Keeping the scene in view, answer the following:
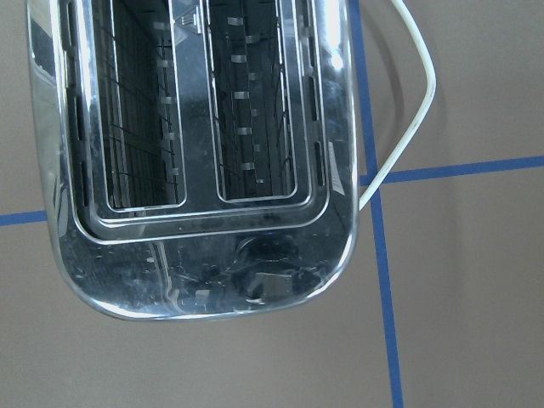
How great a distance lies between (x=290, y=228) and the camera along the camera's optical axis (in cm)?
18.7

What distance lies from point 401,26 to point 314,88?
23.4 centimetres

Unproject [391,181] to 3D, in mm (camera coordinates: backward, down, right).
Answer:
(-368, -23, 111)

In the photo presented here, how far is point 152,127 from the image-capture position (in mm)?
298

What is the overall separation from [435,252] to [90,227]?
302 mm

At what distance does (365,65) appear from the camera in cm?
36.8

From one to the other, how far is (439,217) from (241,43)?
0.235 meters

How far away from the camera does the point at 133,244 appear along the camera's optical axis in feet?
0.608

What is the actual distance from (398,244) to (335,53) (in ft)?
0.751

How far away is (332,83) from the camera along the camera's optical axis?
0.187 meters

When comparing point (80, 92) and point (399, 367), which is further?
point (399, 367)

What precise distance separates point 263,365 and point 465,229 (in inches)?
8.92

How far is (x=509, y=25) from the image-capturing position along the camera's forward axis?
368mm

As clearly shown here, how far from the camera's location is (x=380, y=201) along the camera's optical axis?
1.208 feet

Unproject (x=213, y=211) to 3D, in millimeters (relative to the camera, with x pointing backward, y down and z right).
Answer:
(-186, 3, -27)

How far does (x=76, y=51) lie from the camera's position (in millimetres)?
191

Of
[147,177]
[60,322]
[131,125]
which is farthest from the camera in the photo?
[60,322]

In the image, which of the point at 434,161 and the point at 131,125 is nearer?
the point at 131,125

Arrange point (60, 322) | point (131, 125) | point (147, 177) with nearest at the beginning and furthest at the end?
point (131, 125)
point (147, 177)
point (60, 322)

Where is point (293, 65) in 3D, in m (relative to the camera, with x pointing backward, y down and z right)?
(-0.188, -0.067, 0.010)

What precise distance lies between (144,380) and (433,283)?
28.4 centimetres

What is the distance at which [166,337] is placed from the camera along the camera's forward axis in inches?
14.48

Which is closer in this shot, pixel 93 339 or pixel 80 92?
pixel 80 92
